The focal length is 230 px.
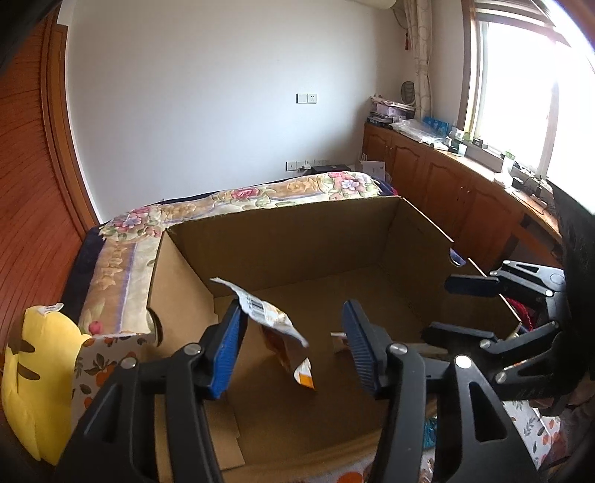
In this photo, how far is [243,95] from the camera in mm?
1411

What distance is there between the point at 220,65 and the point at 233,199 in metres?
1.123

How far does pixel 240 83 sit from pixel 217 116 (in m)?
0.304

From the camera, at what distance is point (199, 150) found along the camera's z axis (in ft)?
5.145

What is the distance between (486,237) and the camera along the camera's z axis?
1010 mm

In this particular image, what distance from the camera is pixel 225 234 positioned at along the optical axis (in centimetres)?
24.5

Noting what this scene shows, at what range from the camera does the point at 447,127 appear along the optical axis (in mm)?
1307

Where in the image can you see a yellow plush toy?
[37,375]

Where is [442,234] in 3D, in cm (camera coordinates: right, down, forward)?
(17.1, -1.4, 22.6)

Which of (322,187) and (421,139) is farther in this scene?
(421,139)

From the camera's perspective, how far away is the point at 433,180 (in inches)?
52.00

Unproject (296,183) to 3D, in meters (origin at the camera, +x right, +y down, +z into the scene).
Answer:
(0.007, -0.320, 1.131)

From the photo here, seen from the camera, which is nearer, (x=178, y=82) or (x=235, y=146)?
(x=178, y=82)

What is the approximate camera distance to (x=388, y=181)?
1776 mm

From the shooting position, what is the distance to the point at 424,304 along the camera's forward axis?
26.5 cm

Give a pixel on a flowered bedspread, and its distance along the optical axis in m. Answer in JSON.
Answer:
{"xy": [238, 196], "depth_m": 1.053}

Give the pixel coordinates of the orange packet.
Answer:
[275,327]

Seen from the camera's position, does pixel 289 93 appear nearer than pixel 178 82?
No

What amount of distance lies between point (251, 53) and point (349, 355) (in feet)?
6.089

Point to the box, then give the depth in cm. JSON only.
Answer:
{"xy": [283, 237], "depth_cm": 27.1}

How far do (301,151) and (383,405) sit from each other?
1.951 m
